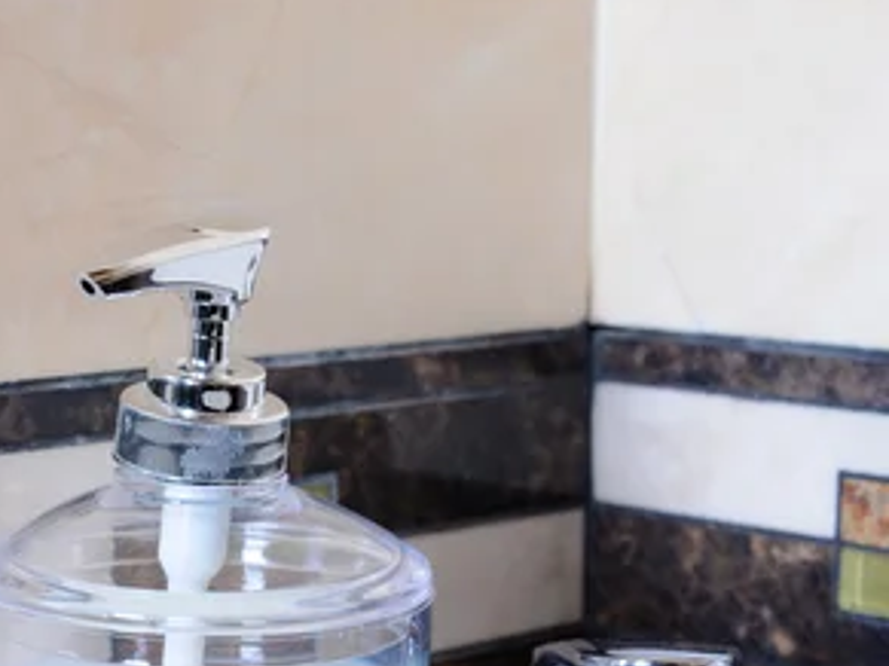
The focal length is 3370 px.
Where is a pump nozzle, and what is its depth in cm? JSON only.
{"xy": [203, 380], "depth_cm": 63.0}
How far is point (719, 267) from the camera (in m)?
0.766
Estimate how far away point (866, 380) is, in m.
0.734
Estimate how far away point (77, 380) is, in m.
0.690
